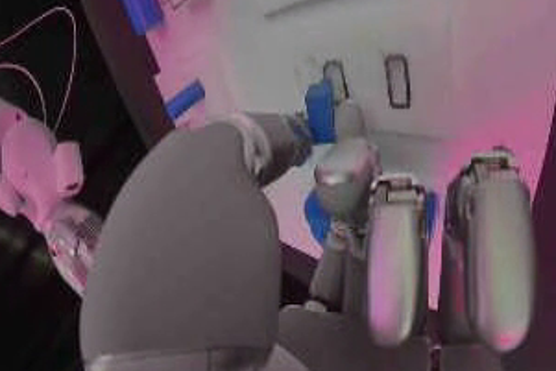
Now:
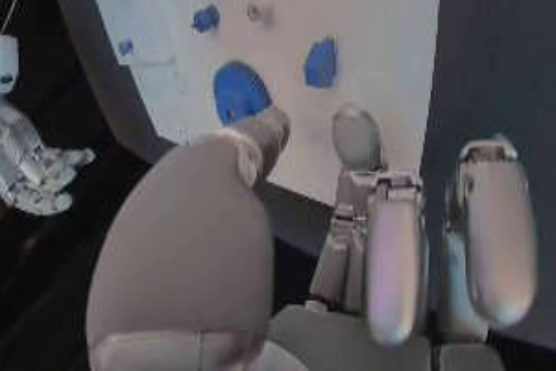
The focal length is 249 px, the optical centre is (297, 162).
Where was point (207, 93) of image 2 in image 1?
[295, 205]
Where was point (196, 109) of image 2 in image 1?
[281, 213]
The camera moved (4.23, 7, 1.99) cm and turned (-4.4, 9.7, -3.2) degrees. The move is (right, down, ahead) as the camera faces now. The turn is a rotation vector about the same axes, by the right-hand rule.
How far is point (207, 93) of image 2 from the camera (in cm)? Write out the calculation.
In image 1: (295, 205)
Lens distortion: too large to triangulate
Estimated depth ≈ 23.3 cm
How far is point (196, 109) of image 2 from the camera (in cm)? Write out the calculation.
In image 1: (281, 213)
Lens distortion: too large to triangulate
Estimated depth ≈ 25.9 cm
